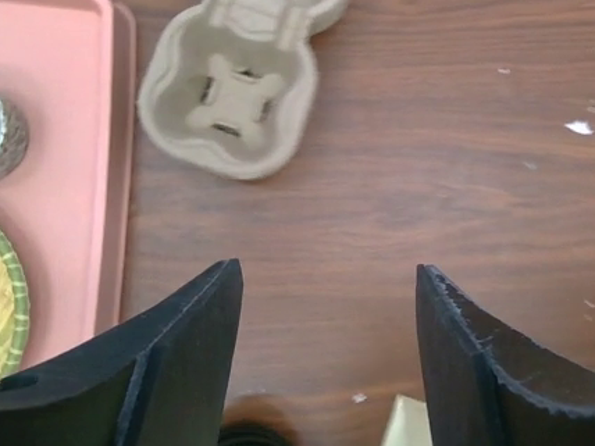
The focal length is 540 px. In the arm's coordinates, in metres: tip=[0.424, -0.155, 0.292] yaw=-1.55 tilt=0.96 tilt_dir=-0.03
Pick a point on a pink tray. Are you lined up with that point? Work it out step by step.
Pink tray: pixel (52, 45)
Where the gripper would land if lowered straight down: (313, 256)
Error right in the picture ≈ -0.193 m
Error up in the picture ≈ 0.153 m
Picture right, in the arm's axes = (cos(yaw), sin(yaw)) = (cos(-1.55), sin(-1.55)) = (0.021, -1.000)
Picture up, in the arm's axes = (-sin(yaw), cos(yaw)) = (1.000, 0.021)
Move = error right * picture right + error up * picture up = -0.193 * (0.021, -1.000) + 0.153 * (1.000, 0.021) = (0.149, 0.196) m
New position = tip + move = (0.424, -0.155) + (0.149, 0.196) = (0.573, 0.041) m
Length of the move = sqrt(0.149^2 + 0.196^2) = 0.246 m
Lined up (within 0.02 m)? 0.246 >= 0.02, so no
